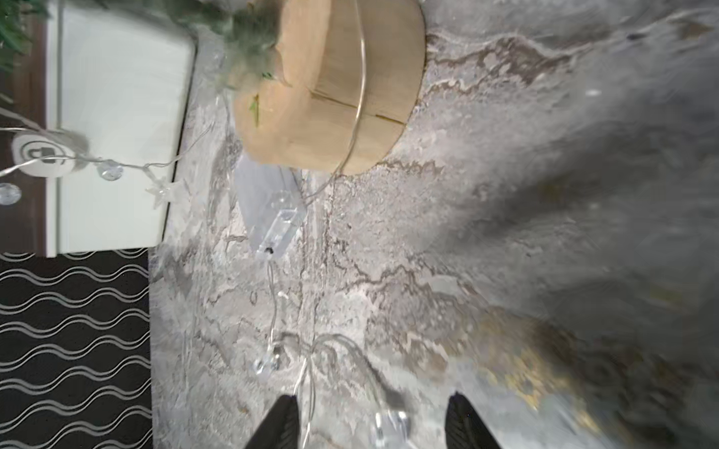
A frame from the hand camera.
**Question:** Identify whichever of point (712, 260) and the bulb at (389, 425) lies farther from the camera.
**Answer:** The bulb at (389, 425)

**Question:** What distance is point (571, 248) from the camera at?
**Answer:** 10.0 centimeters

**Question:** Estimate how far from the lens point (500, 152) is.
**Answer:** 11.9 centimeters

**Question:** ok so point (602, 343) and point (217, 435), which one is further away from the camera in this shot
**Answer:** Point (217, 435)

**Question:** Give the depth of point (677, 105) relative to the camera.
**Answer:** 8.1 centimeters

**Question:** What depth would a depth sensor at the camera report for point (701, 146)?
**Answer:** 7.8 centimeters

